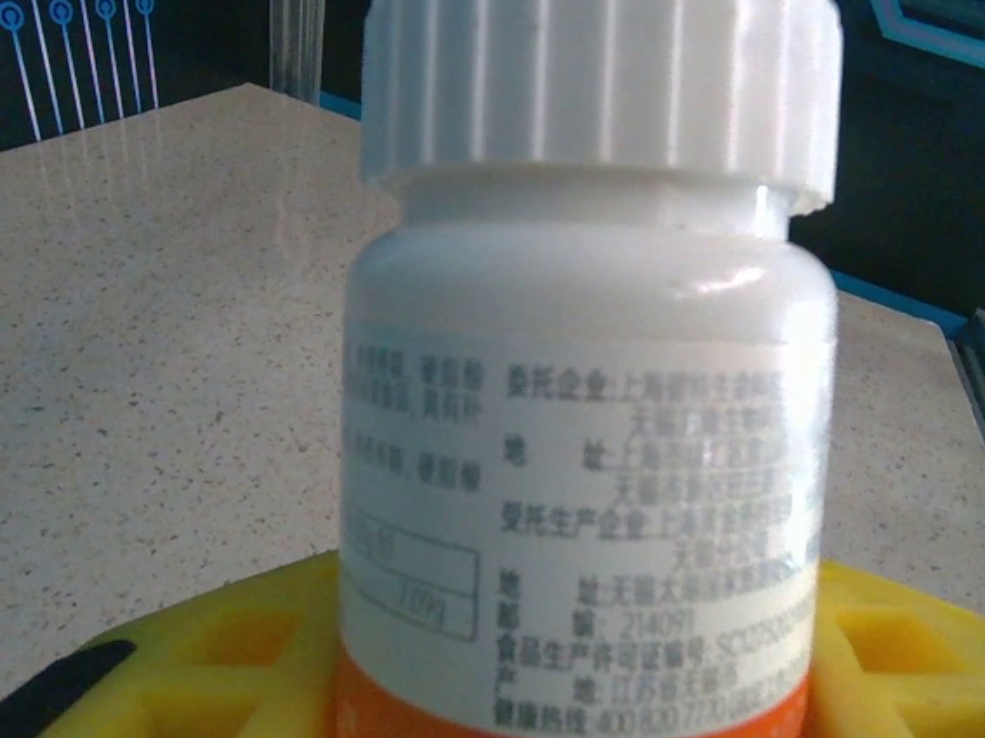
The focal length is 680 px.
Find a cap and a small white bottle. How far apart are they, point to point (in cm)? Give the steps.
Cap: at (588, 44), depth ≈ 5.1 cm
Small white bottle: at (588, 329), depth ≈ 5.0 cm
Difference across the image ≈ 2.2 cm
Depth difference = 5.1 - 5.0 = 0.1 cm
Straight-line distance = sqrt(difference across the image^2 + depth difference^2) = sqrt(2.2^2 + 0.1^2) = 2.2 cm
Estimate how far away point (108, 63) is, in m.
0.523
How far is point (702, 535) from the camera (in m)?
0.052
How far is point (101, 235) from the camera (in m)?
0.416
